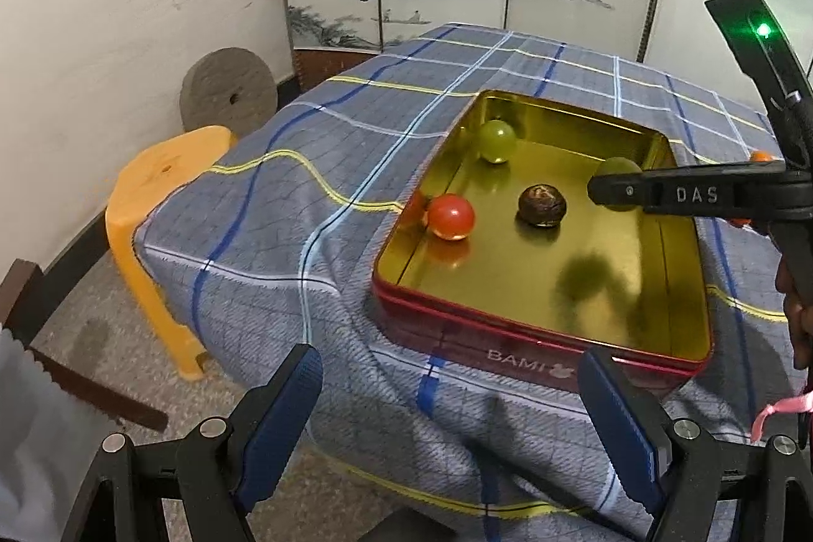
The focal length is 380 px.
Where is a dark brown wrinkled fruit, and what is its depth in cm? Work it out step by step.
Position in the image: (541, 204)
Opposite edges: (518, 203), (566, 207)
Apparent size = √((566 − 518)² + (207 − 203)²) = 48 px
Real size ≈ 3.6 cm
Distance from the camera = focal length × real size ÷ apparent size = 380 × 3.6 ÷ 48 = 28.5 cm
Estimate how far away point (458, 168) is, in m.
0.32
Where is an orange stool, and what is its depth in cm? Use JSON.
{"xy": [175, 162], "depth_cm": 61.8}
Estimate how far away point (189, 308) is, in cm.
22.4
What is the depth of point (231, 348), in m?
0.21
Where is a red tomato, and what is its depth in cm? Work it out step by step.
Position in the image: (448, 213)
Opposite edges: (446, 240), (454, 194)
Apparent size = √((454 − 446)² + (240 − 194)²) = 47 px
Real size ≈ 3.0 cm
Distance from the camera = focal length × real size ÷ apparent size = 380 × 3.0 ÷ 47 = 24.3 cm
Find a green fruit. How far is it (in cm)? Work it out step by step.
Position in the image: (496, 137)
Opposite edges: (497, 119), (497, 163)
Apparent size = 163 − 119 = 44 px
Real size ≈ 3.7 cm
Distance from the camera = focal length × real size ÷ apparent size = 380 × 3.7 ÷ 44 = 32.0 cm
